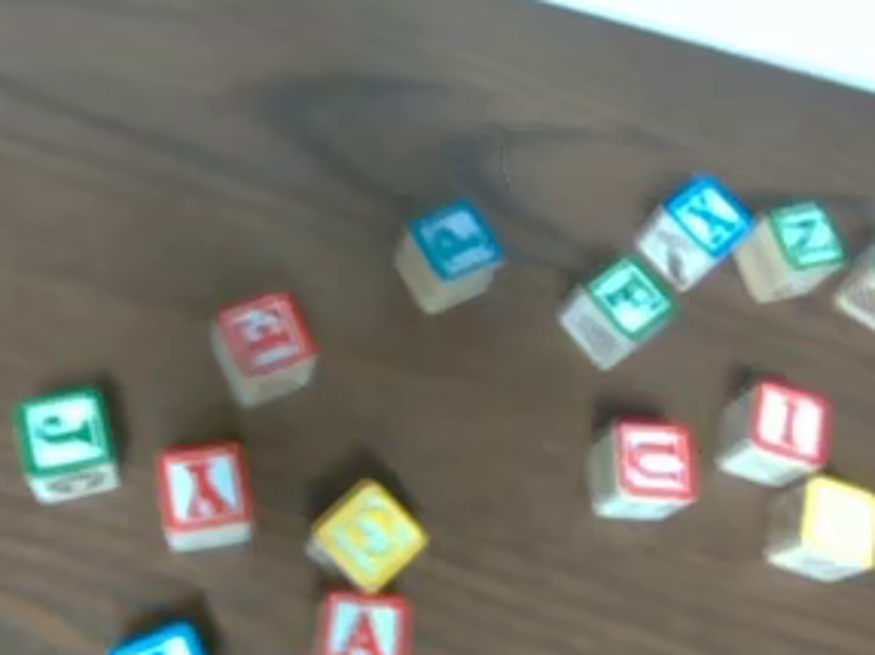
Say the depth of the plain yellow-faced cube located at <824, 528>.
Answer:
~38.7 centimeters
For a 7.6 centimeters opening, is the yellow block located at <370, 540> narrow enough?
Answer:
yes
Depth estimate for the yellow block located at <370, 540>, please.
Answer:
~35.9 centimeters
